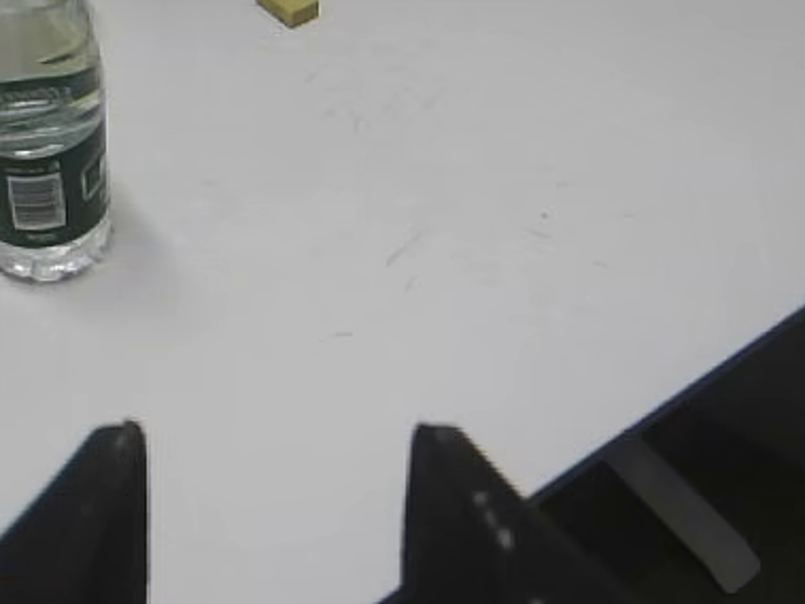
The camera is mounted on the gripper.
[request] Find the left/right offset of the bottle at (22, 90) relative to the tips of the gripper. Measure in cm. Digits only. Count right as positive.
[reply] -8.7
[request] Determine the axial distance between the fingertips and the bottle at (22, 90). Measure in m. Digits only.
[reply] 0.267
